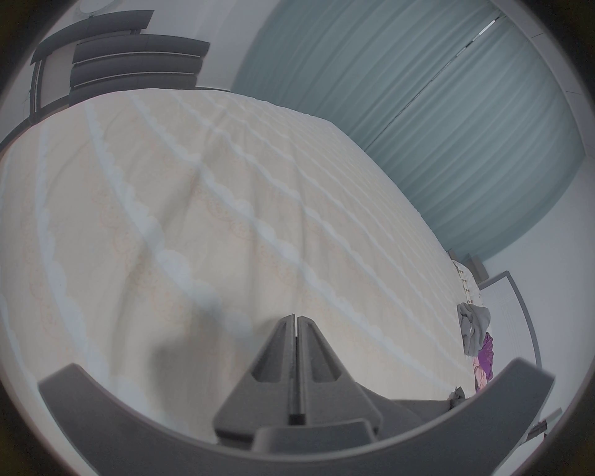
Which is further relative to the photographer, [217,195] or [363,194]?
[363,194]

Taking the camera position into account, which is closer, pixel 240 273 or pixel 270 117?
pixel 240 273

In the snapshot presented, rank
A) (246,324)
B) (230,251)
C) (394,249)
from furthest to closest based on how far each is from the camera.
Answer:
(394,249)
(230,251)
(246,324)

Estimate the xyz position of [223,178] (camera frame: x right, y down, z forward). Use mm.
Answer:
(-78, -63, 158)

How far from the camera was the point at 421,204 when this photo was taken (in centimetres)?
122.1

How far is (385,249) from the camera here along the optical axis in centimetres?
28.2

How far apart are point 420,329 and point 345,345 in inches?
7.82

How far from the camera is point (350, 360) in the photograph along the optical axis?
0.410ft

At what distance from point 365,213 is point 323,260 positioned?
0.636 ft

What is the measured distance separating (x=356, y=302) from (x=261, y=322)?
113 millimetres

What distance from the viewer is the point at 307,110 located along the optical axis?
50.11 inches

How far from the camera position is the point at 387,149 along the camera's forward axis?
113.9 cm

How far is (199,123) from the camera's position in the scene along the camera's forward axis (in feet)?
0.615

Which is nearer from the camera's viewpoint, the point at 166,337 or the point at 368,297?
the point at 166,337

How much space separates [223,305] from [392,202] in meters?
0.649

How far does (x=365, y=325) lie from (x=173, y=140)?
0.311 meters

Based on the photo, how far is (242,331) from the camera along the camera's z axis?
95 millimetres

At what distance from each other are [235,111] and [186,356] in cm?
39.6

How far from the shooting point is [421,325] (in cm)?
22.3

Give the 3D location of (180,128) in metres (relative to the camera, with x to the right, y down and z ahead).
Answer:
(-0.156, -0.147, 0.162)

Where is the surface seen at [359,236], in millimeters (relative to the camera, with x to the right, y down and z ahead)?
(98, -2, 246)

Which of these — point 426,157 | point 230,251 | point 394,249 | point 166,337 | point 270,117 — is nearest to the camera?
point 166,337

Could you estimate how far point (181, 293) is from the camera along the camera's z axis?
0.086 meters
